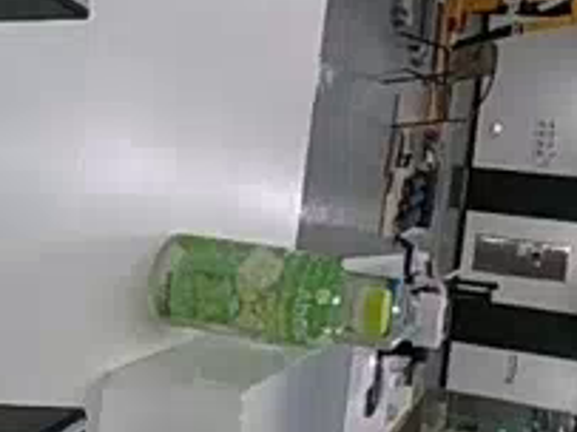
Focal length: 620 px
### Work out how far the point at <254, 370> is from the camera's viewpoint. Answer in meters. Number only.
0.399

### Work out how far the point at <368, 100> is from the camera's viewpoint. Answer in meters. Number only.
4.272

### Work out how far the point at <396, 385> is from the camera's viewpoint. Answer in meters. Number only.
1.944

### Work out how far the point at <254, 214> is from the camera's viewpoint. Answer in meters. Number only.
0.569

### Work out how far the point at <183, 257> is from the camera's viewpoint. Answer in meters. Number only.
0.415

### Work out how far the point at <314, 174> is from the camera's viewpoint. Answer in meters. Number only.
3.587

